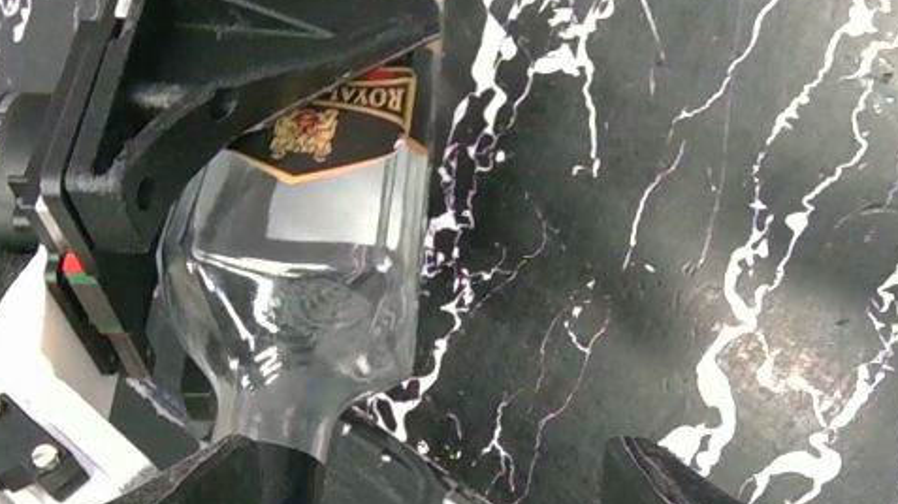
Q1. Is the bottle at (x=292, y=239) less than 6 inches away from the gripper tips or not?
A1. yep

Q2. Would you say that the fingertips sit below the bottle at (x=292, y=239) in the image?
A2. yep

